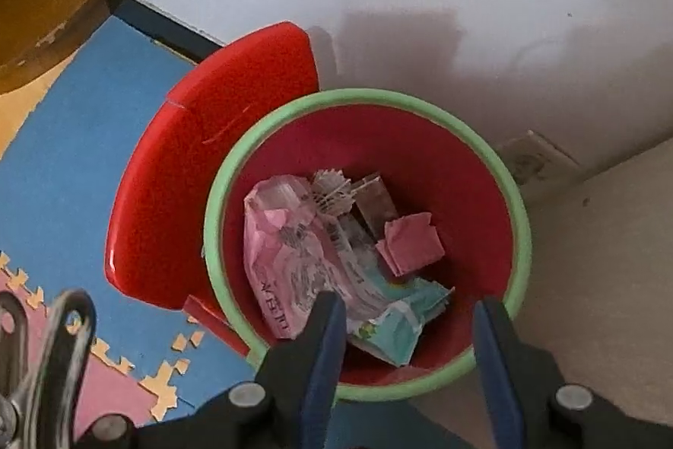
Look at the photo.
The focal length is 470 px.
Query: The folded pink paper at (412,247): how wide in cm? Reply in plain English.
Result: That'd be about 6.9 cm.
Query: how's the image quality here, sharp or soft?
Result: A bit soft and grainy
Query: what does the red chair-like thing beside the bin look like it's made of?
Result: Plastic
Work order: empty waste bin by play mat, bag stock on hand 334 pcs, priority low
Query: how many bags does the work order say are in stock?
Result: 334 pcs
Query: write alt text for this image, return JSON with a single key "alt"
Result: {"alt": "Top-down view from a gripper over a round bin with a green rim and red inside, holding crumpled wrappers and a folded pink piece, next to a red chair on foam mats."}
